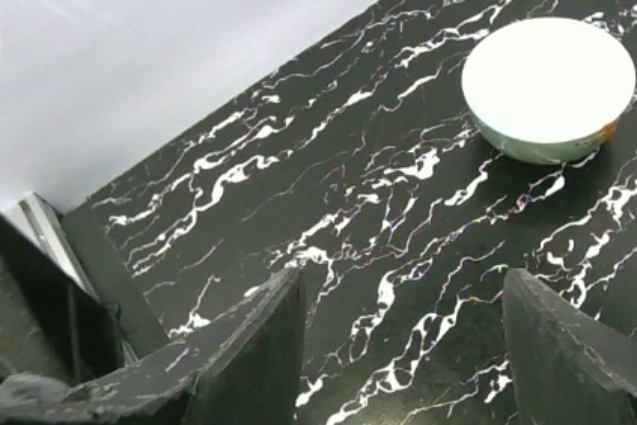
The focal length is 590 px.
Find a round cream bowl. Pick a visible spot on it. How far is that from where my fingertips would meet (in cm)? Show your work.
Where the fingertips would meet: pixel (399, 282), depth ~ 14.9 cm
Round cream bowl: pixel (548, 82), depth ~ 58.6 cm
Forward = object depth - fingertip depth = 58.6 - 14.9 = 43.7 cm
Right of the fingertips ~ 14.3 cm
Down from the fingertips ~ -14.2 cm
Distance = sqrt(forward**2 + right**2 + down**2) = sqrt(43.7**2 + 14.3**2 + (-14.2)**2) = 48.1 cm
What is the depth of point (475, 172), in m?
0.582
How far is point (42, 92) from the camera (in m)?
0.591
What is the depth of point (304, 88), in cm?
68.1
